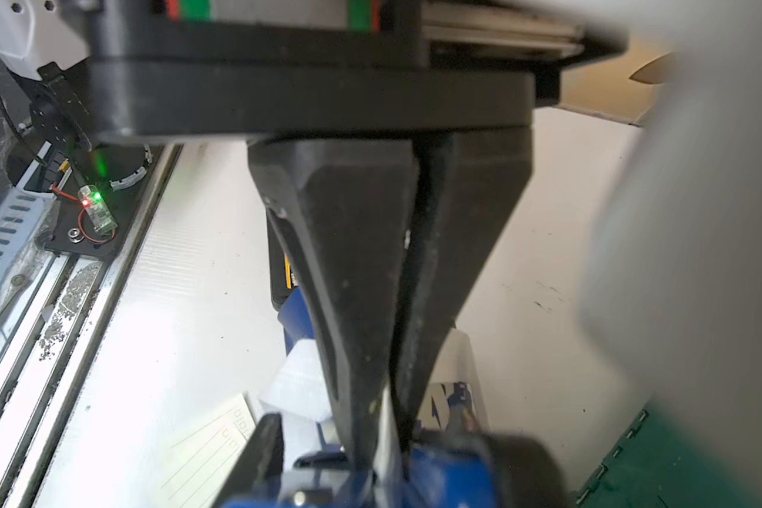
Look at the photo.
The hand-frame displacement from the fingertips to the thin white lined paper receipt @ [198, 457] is 12.9 centimetres to the left, 22.4 centimetres down and 13.9 centimetres forward.
